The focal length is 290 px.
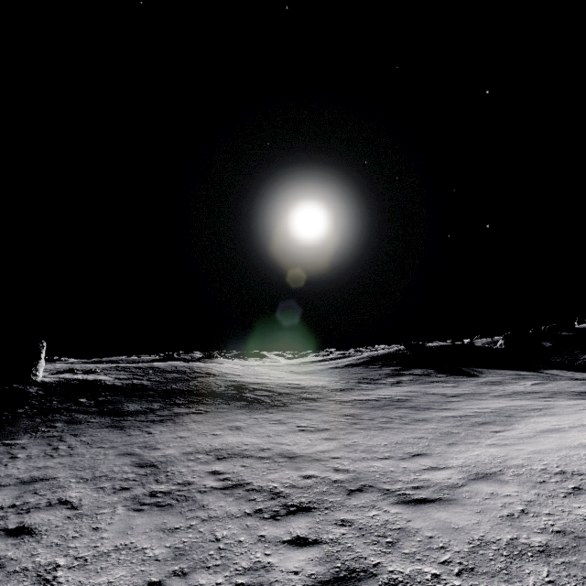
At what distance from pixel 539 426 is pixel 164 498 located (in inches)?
436

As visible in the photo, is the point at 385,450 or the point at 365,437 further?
the point at 365,437

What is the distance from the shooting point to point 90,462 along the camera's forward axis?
31.1 ft

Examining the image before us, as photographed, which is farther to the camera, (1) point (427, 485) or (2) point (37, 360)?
(2) point (37, 360)

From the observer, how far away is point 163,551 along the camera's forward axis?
4.95 m

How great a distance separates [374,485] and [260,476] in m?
2.97

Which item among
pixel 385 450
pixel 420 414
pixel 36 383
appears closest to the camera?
pixel 385 450

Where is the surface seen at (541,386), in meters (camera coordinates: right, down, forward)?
(14.17, 5.35, 16.70)

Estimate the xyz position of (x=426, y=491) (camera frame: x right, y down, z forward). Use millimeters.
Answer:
(2762, 4110, 6074)

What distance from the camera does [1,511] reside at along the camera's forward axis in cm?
673

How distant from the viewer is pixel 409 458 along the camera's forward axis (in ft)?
26.5

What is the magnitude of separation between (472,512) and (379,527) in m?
1.58

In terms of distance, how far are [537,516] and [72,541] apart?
7.99 m

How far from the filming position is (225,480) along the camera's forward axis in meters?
7.70

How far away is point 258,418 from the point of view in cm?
1380

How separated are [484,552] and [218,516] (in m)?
4.66

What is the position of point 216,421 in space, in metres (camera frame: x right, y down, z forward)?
(-3.57, 6.01, 13.70)

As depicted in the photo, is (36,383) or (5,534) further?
(36,383)

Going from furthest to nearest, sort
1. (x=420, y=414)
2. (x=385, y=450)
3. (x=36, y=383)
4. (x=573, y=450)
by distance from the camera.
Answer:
(x=36, y=383)
(x=420, y=414)
(x=385, y=450)
(x=573, y=450)

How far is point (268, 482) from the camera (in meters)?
7.39

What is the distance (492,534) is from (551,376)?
22658 millimetres

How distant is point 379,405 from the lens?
50.0 ft

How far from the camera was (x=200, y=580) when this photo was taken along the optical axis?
4250 millimetres
